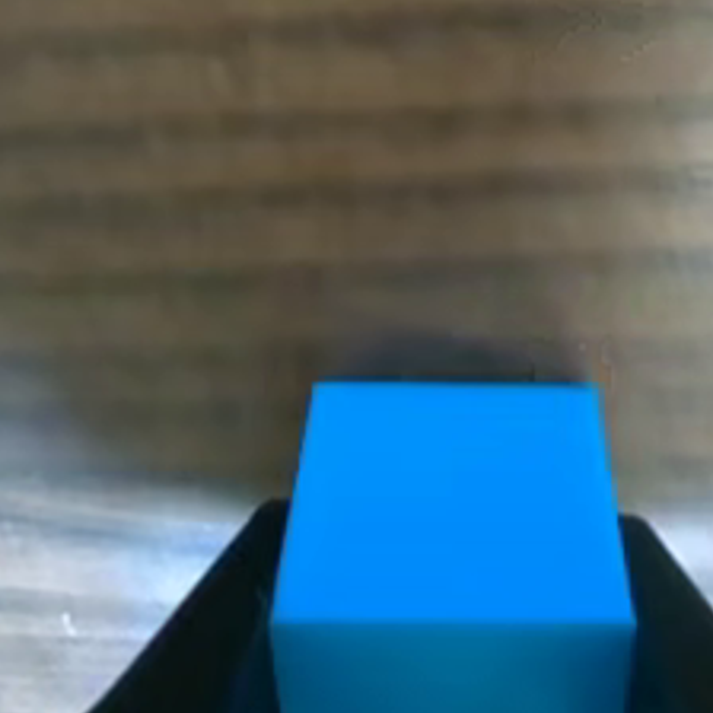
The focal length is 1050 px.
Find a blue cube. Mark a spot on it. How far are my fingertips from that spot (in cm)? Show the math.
Where the fingertips would meet: pixel (450, 560), depth ≈ 9.9 cm
Blue cube: pixel (456, 615), depth ≈ 7.4 cm
Forward = object depth − fingertip depth = 7.4 − 9.9 = -2.5 cm
Right of the fingertips ≈ 0.0 cm
Down from the fingertips ≈ -0.4 cm
Distance = √(forward² + right² + down²) = √((-2.5)² + 0.0² + (-0.4)²) = 2.5 cm
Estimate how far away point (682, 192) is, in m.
0.09
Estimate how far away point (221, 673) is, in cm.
6.7
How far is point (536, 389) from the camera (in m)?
0.10
